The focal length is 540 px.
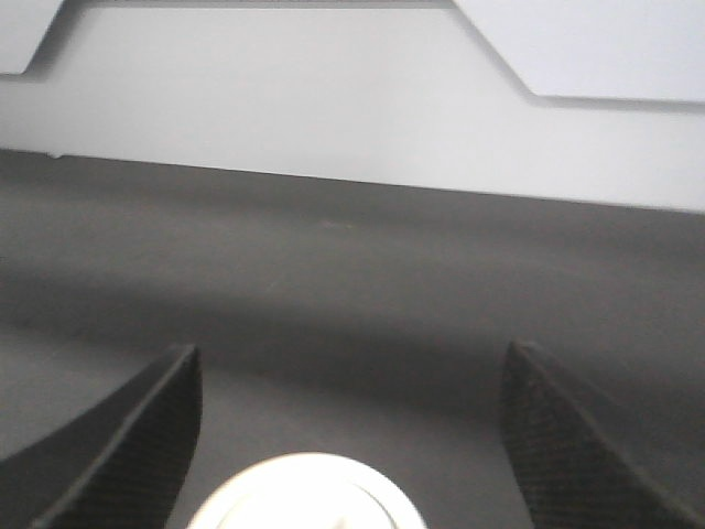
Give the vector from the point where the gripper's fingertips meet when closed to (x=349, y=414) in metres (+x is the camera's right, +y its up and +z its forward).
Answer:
(-0.004, -0.073, 0.214)

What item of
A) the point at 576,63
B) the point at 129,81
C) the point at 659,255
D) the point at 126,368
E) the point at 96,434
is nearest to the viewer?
the point at 96,434

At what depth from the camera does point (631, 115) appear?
601mm

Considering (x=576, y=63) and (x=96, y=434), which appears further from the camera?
(x=576, y=63)

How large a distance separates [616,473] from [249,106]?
719 millimetres

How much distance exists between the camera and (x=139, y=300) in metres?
0.455

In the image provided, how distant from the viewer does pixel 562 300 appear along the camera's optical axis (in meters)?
0.455

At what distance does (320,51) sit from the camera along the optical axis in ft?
2.200

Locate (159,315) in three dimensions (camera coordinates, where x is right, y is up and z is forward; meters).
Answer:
(-0.158, -0.055, 0.435)

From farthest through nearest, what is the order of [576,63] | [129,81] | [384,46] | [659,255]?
[129,81], [384,46], [576,63], [659,255]

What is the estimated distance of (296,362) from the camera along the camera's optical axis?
38.2cm

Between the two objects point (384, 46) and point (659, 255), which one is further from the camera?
point (384, 46)

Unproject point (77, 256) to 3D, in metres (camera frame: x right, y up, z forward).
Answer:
(-0.271, -0.010, 0.531)

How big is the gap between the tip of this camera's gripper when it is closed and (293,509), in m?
0.076

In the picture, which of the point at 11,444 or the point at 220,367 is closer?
the point at 11,444

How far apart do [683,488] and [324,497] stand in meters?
0.135

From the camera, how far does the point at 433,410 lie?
0.338 m

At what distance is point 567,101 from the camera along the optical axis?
24.15 inches

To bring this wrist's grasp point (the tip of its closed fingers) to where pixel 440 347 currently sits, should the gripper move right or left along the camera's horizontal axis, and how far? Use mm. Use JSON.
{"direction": "right", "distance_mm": 61}

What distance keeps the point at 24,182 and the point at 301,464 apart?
69.2 centimetres

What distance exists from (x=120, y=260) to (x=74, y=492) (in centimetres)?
49.5

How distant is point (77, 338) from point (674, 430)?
40.5cm

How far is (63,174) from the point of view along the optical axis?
0.754 m

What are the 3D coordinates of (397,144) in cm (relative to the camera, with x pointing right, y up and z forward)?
(5.2, 13.0, 69.8)

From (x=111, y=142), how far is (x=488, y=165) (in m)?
0.562

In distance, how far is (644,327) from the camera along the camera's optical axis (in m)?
0.421

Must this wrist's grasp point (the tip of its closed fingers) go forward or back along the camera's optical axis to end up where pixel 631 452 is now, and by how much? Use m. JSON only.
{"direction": "back", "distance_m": 0.045}
